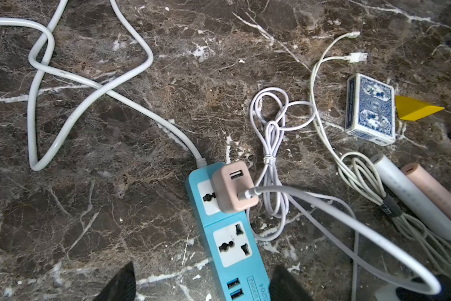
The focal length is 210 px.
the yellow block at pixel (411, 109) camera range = 32.4 cm
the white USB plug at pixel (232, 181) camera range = 18.8 cm
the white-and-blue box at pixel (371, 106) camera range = 31.4 cm
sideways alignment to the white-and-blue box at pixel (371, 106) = 25.6 cm right
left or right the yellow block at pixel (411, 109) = right
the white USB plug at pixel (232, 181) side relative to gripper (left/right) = right
